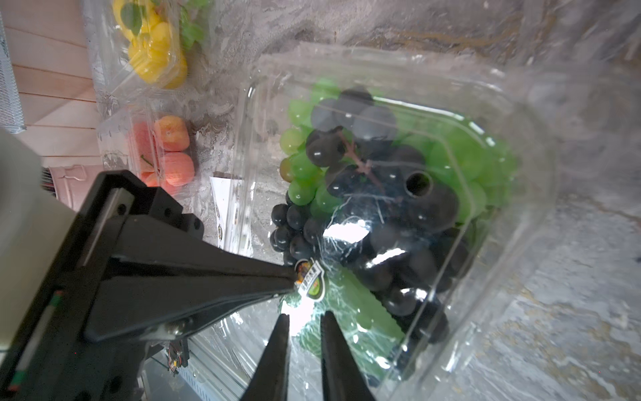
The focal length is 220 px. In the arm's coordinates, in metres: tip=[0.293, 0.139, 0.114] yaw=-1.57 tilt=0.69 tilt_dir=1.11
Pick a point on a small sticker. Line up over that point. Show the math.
Small sticker: pixel (310, 279)
Spot straight below the gripper: (386, 247)
Error right in the picture ~ -0.017 m
Error up in the picture ~ 0.003 m
Picture right, in the arm's axes = (cos(yaw), sin(yaw)) = (cos(-1.57), sin(-1.57)) = (0.001, -1.000)
Picture up, in the arm's axes = (-sin(yaw), cos(yaw)) = (1.000, 0.001)
Move = error right * picture right + error up * picture up = -0.017 * (0.001, -1.000) + 0.003 * (1.000, 0.001) = (0.003, 0.017) m
Goal = tip + move = (0.293, 0.139) + (0.003, 0.017) = (0.296, 0.156) m
Length of the move = sqrt(0.003**2 + 0.017**2) = 0.017 m
Lined up already (within 0.02 m)? 0.017 < 0.02, so yes
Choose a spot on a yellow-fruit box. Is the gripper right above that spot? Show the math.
Yellow-fruit box: pixel (153, 45)
Spot straight below the gripper: (386, 247)
Error right in the picture ~ -0.254 m
Error up in the picture ~ 0.178 m
Picture right, in the arm's axes = (cos(yaw), sin(yaw)) = (cos(-1.57), sin(-1.57)) = (0.001, -1.000)
Picture up, in the arm's axes = (-sin(yaw), cos(yaw)) = (1.000, 0.001)
Move = error right * picture right + error up * picture up = -0.254 * (0.001, -1.000) + 0.178 * (1.000, 0.001) = (0.178, 0.254) m
Goal = tip + move = (0.293, 0.139) + (0.178, 0.254) = (0.471, 0.393) m
Length of the move = sqrt(0.178**2 + 0.254**2) = 0.310 m
Lined up (within 0.02 m)? 0.310 >= 0.02, so no
